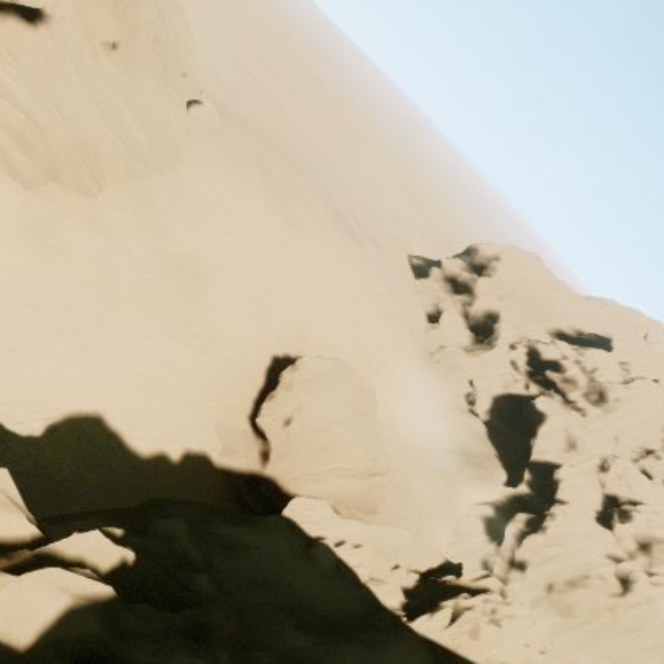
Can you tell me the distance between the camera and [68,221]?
83.5 feet

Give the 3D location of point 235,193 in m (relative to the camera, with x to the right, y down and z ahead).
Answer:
(-7.05, -9.76, 38.48)

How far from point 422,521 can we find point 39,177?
104 feet

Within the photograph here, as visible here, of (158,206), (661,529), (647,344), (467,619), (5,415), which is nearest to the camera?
(467,619)

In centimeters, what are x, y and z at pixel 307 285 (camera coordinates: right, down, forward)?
(-193, -338, 4044)

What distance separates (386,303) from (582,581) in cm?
3243

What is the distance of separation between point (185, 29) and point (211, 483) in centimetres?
2791

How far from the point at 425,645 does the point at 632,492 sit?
39812mm

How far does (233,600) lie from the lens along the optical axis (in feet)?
37.4

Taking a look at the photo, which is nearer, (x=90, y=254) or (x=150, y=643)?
(x=150, y=643)

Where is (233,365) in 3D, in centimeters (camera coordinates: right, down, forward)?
(-572, 208, 2961)

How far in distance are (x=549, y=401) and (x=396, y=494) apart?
29.2 meters

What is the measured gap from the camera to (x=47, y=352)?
21.7 m

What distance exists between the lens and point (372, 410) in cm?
3122

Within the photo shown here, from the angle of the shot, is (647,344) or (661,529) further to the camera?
(647,344)

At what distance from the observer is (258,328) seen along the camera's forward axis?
32.7m

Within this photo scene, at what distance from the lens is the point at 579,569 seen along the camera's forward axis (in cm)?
3567

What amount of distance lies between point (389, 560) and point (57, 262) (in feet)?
65.0

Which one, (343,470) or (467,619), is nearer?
(467,619)

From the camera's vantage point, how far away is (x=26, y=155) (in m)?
24.0

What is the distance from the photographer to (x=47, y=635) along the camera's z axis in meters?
5.36

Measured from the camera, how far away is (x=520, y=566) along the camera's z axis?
117 feet

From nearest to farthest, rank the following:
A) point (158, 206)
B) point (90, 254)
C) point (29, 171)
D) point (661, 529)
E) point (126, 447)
point (126, 447) < point (29, 171) < point (90, 254) < point (158, 206) < point (661, 529)
